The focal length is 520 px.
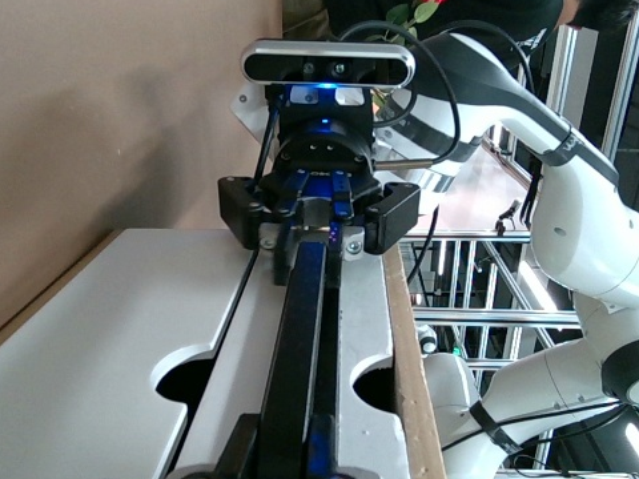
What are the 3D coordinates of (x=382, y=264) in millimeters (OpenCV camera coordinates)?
(39, 15, 319)

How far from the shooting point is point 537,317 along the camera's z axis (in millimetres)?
1561

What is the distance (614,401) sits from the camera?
2.165 feet

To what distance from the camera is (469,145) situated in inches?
19.34

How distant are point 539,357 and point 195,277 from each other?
2.066ft

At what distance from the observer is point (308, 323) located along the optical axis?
19.2cm

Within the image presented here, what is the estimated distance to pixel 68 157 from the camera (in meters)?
0.324

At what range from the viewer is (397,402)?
210 millimetres

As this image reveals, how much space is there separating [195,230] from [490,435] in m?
0.595

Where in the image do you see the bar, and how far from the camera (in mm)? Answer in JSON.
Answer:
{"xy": [301, 325], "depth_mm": 191}

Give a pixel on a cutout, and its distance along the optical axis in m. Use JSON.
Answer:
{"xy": [187, 382], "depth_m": 0.235}

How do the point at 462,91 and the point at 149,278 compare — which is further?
the point at 462,91

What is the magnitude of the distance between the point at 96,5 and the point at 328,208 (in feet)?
0.727

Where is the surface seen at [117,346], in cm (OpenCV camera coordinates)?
(-9.4, 5.0, 23.8)

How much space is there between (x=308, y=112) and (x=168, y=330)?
174mm

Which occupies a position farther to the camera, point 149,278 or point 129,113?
point 129,113

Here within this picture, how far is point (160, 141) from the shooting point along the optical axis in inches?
19.07

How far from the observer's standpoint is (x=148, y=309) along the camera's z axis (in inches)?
10.63
